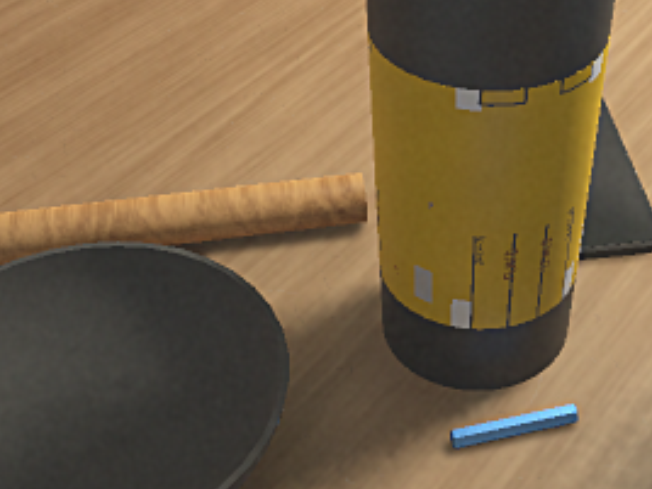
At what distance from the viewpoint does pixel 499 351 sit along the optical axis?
0.434m

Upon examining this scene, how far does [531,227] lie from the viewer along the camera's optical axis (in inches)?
15.37

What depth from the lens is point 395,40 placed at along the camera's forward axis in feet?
1.168

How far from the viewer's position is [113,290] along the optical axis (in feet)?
1.560

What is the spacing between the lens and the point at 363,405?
17.71 inches

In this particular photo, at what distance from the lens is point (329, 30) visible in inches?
26.91

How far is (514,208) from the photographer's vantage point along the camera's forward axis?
15.03 inches

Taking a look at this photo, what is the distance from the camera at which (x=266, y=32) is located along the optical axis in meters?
0.685

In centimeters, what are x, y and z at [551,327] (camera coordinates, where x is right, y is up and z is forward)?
(9.7, -3.5, 43.9)
